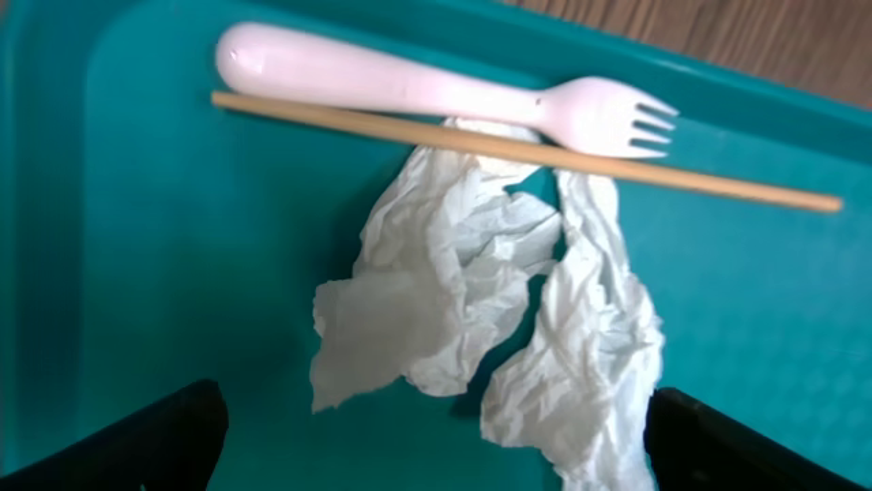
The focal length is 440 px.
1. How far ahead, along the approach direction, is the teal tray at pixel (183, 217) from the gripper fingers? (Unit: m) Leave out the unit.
0.066
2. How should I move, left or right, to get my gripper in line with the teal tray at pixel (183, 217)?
left
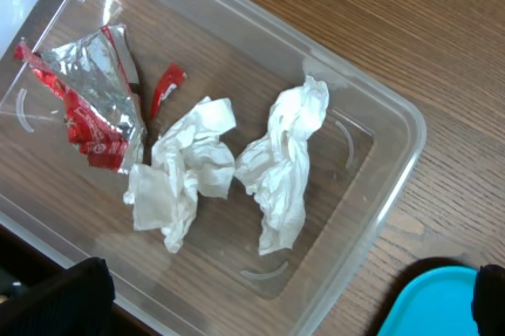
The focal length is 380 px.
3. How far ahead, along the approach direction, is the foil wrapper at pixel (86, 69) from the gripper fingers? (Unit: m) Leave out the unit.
0.234
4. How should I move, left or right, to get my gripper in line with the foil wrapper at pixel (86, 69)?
left
